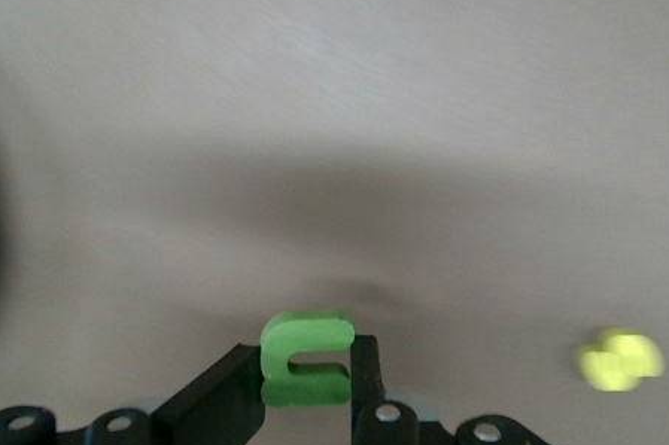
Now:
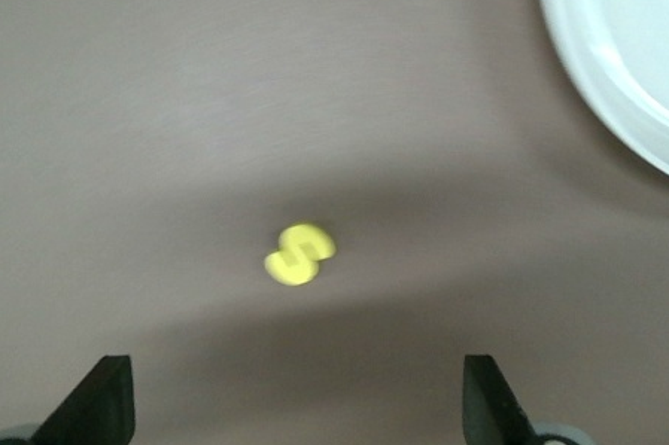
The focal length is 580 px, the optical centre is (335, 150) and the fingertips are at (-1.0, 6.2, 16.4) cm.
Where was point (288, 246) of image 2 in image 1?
[615, 351]
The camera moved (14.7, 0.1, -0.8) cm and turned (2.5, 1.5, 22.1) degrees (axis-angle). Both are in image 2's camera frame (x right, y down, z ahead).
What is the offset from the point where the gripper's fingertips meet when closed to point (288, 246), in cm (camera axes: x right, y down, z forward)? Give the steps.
Match in image 1: (615, 351)
Lens distortion: small
Corrected for the turn = (615, 351) rotated by (-2.5, -1.5, -22.1) degrees = (659, 258)
Shift in x = 659 − 288 = 371 px
Pixels from centre = 659 − 335 = 324 px
Depth = (focal length × move right − pixels from centre × move ahead) ÷ shift = (580 × 14.7 − 324 × (-0.8)) ÷ 371 = (8526 − (-259.2)) ÷ 371 = 8785.2 ÷ 371 = 23.7 cm
Right of the camera = (x − centre x) × depth ÷ focal length = (288 − 335) × 23.7 ÷ 580 = -1.9 cm
Down from the camera = (y − centre y) × depth ÷ focal length = (246 − 150) × 23.7 ÷ 580 = 3.9 cm
Offset = (right, down, depth) − fingertips = (-1.9, 3.9, 23.7) − (-1.0, 6.2, 16.4) = (-0.9, -2.3, 7.3) cm
Would closing now pinch that exact spot? no
